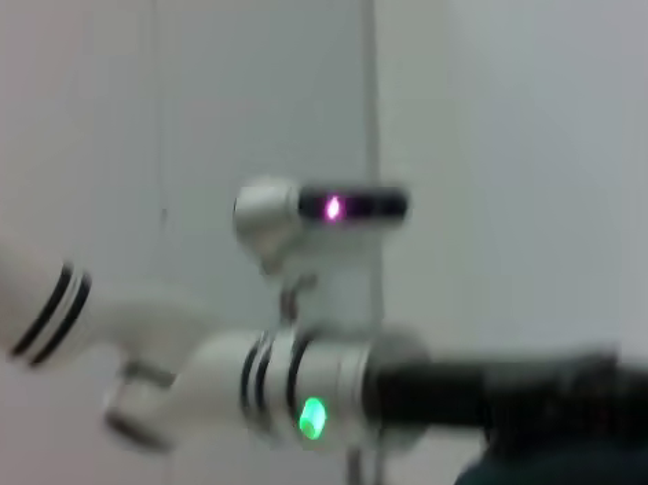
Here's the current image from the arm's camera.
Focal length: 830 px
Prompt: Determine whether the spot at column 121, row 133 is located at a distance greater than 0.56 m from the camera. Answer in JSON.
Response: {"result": true}

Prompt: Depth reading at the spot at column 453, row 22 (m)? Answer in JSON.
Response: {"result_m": 1.06}

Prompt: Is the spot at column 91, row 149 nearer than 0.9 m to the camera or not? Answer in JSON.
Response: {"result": false}

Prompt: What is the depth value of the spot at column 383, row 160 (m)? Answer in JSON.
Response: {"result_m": 1.36}

